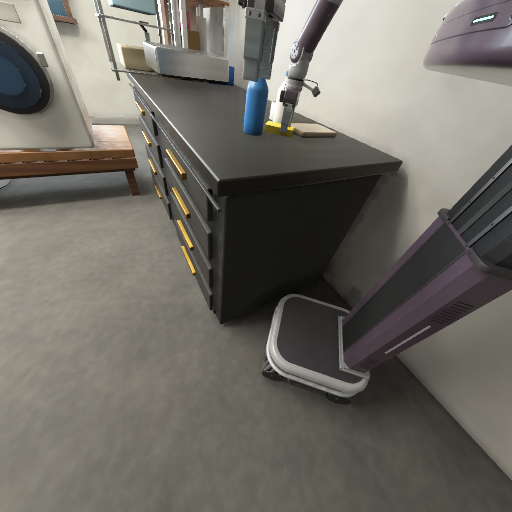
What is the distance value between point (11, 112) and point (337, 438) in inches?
100.06

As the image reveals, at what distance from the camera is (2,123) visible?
4.172 feet

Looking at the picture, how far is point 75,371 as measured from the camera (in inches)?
36.55

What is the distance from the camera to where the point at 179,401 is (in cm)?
90.7

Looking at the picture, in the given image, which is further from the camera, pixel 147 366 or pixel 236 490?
pixel 147 366

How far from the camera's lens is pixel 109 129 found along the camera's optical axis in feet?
6.23

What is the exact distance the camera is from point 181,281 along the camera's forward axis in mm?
1351

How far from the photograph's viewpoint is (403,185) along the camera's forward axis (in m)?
0.94

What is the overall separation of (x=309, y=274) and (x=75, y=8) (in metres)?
4.12

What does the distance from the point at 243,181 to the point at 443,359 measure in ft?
4.15

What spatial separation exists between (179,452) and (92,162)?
6.489 ft

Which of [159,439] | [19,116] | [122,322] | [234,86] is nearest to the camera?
[159,439]

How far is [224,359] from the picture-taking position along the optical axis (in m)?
1.05

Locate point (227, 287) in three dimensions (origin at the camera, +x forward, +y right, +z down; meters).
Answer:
(0.936, -0.132, 0.145)

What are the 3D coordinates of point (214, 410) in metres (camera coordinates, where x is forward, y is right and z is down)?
(0.903, -0.185, 0.688)

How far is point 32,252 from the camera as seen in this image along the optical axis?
1340mm

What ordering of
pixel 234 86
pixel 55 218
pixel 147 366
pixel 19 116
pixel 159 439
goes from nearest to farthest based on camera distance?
pixel 159 439, pixel 147 366, pixel 19 116, pixel 55 218, pixel 234 86

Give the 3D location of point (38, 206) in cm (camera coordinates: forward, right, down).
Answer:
(165.6, -177.5, -40.4)

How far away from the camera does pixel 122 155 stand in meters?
1.67

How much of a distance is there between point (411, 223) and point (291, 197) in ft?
2.12

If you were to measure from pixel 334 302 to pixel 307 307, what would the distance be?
45.2cm

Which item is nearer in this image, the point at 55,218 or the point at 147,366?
the point at 147,366
